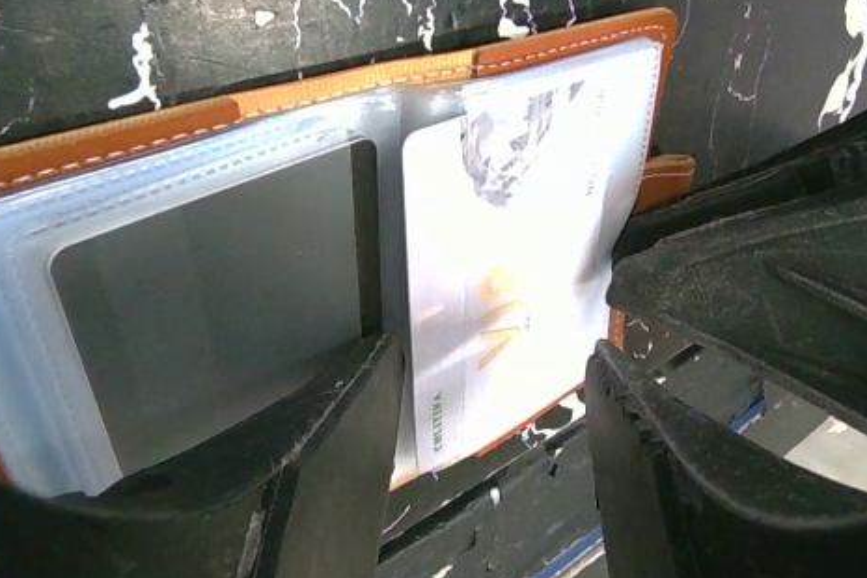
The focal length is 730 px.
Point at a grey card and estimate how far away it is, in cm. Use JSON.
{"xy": [213, 314], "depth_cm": 12.1}
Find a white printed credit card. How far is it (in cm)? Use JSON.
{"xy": [521, 239], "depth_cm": 15.4}
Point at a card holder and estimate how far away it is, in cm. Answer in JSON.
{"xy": [138, 137], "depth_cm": 10.3}
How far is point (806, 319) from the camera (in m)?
0.156
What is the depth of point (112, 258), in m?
0.105
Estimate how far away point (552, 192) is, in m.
0.154
